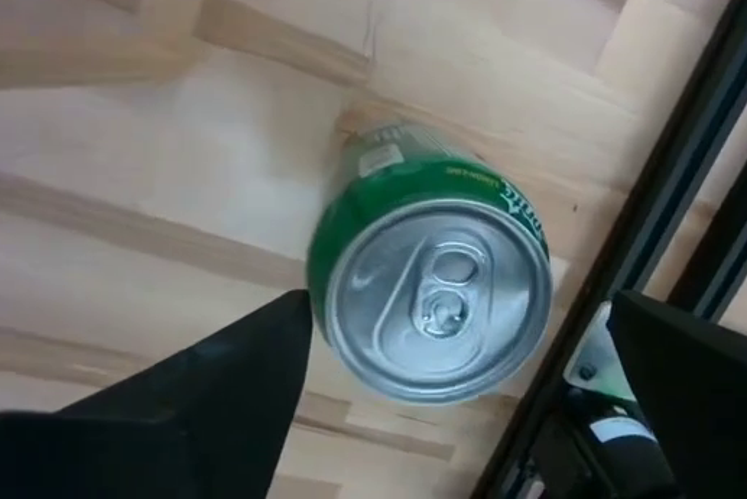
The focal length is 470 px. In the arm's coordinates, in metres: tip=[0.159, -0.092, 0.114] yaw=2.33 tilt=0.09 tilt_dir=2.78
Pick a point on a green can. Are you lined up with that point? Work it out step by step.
Green can: pixel (429, 268)
Where the gripper would land: (471, 304)
Error right in the image ≈ -0.011 m
Error up in the image ≈ 0.010 m
Image right, in the arm's axes = (cos(yaw), sin(yaw)) = (cos(2.33), sin(2.33)) = (-0.688, 0.725)
Image up, in the arm's axes = (-sin(yaw), cos(yaw)) = (-0.725, -0.688)
Move = error right · image right + error up · image up = -0.011 · (-0.688, 0.725) + 0.010 · (-0.725, -0.688) = (0.000, -0.015) m
Goal = tip + move = (0.159, -0.092) + (0.000, -0.015) = (0.159, -0.107) m
Distance to move = √(0.000² + (-0.015)²) = 0.015 m
Lined up (within 0.02 m)? 0.015 < 0.02, so yes
